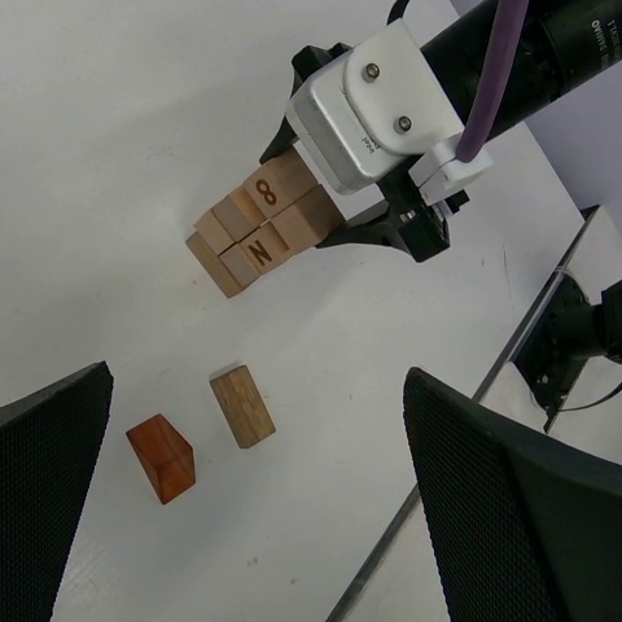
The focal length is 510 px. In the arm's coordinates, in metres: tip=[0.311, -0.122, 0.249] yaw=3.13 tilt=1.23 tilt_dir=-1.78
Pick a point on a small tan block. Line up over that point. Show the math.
Small tan block: pixel (309, 220)
Where the gripper would land: (98, 426)
Offset right in the picture ≈ 0.092 m
Offset up in the picture ≈ 0.124 m
Picture right, in the arm's axes = (cos(yaw), sin(yaw)) = (cos(3.13), sin(3.13)) = (-1.000, 0.012)
Picture up, in the arm's axes = (-sin(yaw), cos(yaw)) = (-0.012, -1.000)
Move = offset right × picture right + offset up × picture up = 0.092 × (-1.000, 0.012) + 0.124 × (-0.012, -1.000) = (-0.093, -0.123) m
Goal = tip + move = (0.311, -0.122) + (-0.093, -0.123) = (0.218, -0.245) m
Length of the move = √((-0.093)² + (-0.123)²) = 0.154 m
Lined up before moving (within 0.02 m)? 0.154 ≥ 0.02, so no
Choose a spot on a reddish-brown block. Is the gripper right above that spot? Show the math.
Reddish-brown block: pixel (165, 454)
Where the gripper would land: (98, 426)
Offset right in the picture ≈ 0.043 m
Offset up in the picture ≈ -0.018 m
Picture right, in the arm's axes = (cos(yaw), sin(yaw)) = (cos(3.13), sin(3.13)) = (-1.000, 0.012)
Picture up, in the arm's axes = (-sin(yaw), cos(yaw)) = (-0.012, -1.000)
Move = offset right × picture right + offset up × picture up = 0.043 × (-1.000, 0.012) + (-0.018) × (-0.012, -1.000) = (-0.043, 0.019) m
Goal = tip + move = (0.311, -0.122) + (-0.043, 0.019) = (0.268, -0.103) m
Length of the move = √((-0.043)² + 0.019²) = 0.047 m
Lined up (within 0.02 m)? 0.047 ≥ 0.02, so no
